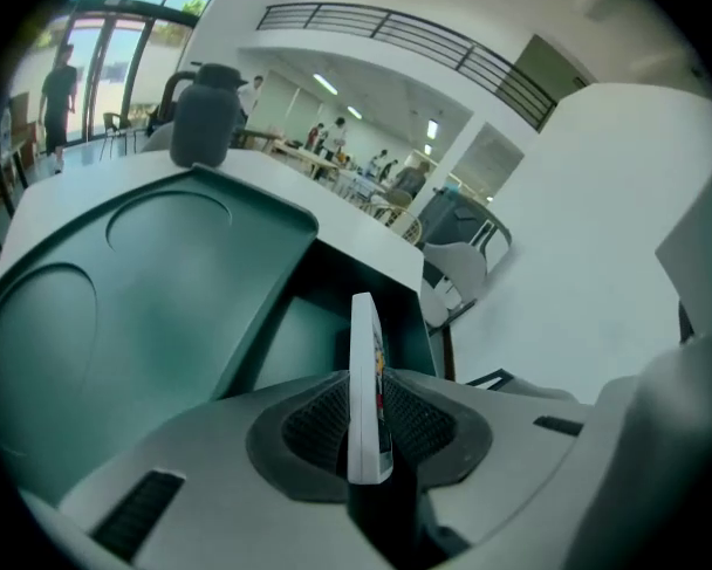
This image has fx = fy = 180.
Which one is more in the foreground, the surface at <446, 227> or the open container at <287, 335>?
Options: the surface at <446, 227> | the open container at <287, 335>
the open container at <287, 335>
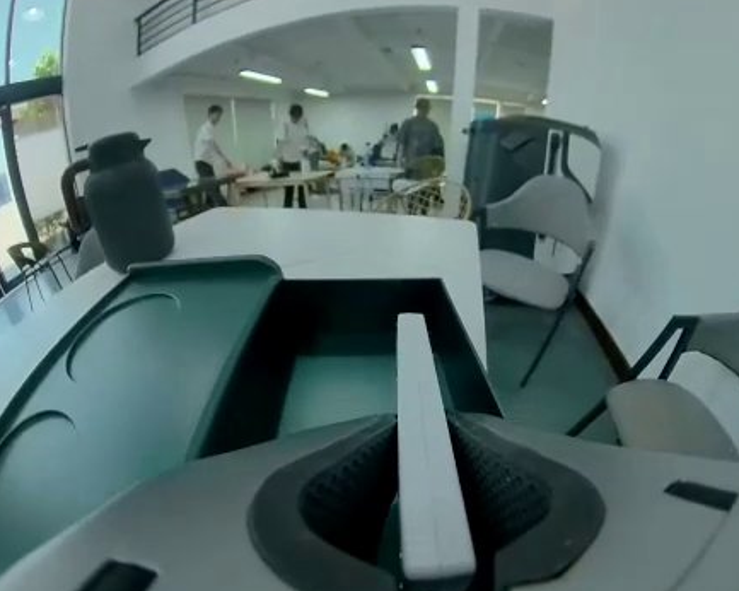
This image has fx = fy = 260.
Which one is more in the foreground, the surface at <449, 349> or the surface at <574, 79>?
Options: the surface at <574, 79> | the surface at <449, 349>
the surface at <449, 349>
